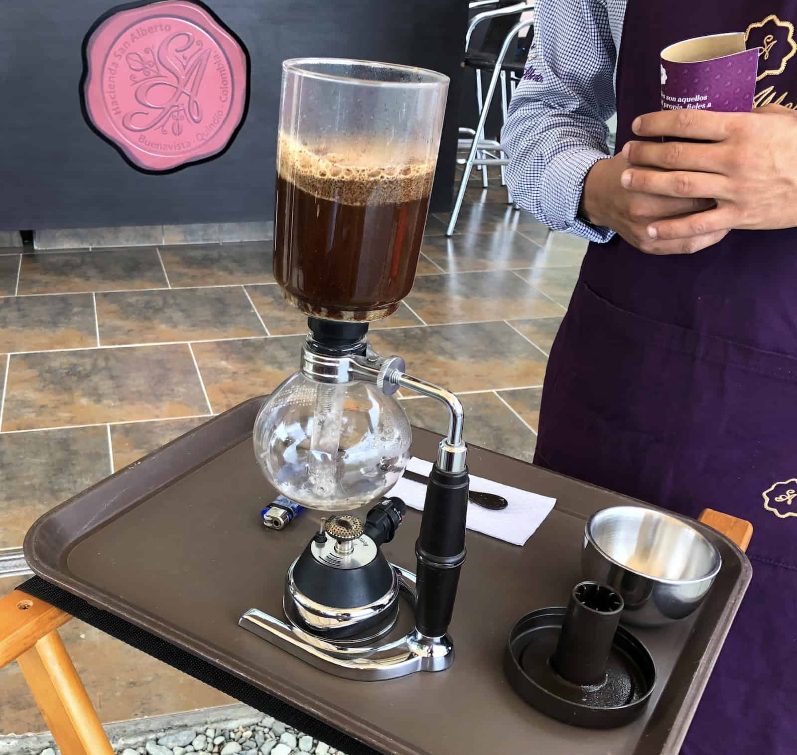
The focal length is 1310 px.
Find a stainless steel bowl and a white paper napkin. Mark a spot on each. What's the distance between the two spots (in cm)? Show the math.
Stainless steel bowl: at (649, 563), depth ≈ 87.7 cm
White paper napkin: at (480, 516), depth ≈ 92.5 cm
Gap in the image plane ≈ 11.4 cm
Depth gap = 92.5 - 87.7 = 4.8 cm
Straight-line distance = √(gap in the image plane² + depth gap²) = √(11.4² + 4.8²) = 12.4 cm
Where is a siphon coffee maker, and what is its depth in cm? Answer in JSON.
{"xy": [349, 383], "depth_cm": 77.2}
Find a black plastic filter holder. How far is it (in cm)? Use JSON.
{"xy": [580, 660], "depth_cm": 74.7}
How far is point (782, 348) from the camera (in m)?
0.910
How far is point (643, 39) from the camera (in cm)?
93.0
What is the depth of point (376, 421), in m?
0.790
